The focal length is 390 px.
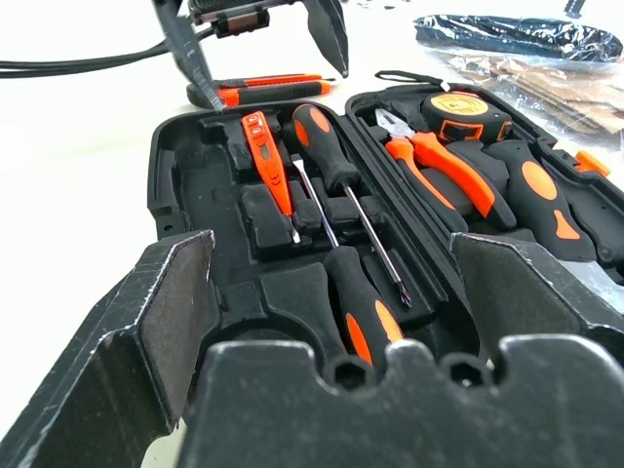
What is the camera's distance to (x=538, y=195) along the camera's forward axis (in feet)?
0.794

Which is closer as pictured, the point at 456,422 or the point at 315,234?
the point at 456,422

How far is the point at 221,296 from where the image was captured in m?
0.190

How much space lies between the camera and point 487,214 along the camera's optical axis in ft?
0.798

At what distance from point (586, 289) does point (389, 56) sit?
460 mm

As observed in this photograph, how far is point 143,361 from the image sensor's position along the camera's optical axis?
0.059 m

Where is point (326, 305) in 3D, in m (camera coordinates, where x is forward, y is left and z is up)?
(0.183, -0.008, -0.035)

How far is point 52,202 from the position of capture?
0.255 meters

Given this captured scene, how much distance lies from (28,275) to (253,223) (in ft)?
0.420

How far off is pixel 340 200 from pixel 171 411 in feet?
0.606

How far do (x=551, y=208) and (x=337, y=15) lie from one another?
172 mm

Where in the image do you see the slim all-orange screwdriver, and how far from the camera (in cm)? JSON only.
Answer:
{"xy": [267, 157], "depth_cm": 26.1}

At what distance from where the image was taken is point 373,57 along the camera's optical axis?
0.462 metres

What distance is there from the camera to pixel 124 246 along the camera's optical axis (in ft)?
0.763

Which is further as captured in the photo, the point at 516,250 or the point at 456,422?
the point at 516,250

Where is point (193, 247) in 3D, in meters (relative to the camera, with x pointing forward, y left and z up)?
(0.087, 0.026, -0.004)

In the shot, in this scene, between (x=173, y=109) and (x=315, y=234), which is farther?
(x=173, y=109)

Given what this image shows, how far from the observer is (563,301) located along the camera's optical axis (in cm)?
6.1
